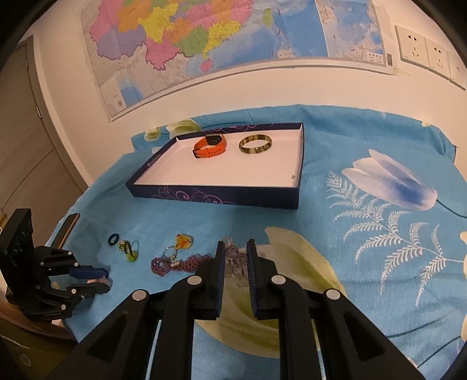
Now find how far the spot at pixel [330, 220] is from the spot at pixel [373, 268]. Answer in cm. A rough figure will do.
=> about 7 cm
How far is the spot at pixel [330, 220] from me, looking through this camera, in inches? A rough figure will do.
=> about 7 in
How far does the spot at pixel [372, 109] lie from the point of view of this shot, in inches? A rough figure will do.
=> about 10 in
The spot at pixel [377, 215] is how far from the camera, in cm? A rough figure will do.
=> about 15 cm
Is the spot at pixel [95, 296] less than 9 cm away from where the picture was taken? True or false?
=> false
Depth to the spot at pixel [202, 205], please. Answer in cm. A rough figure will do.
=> about 24 cm
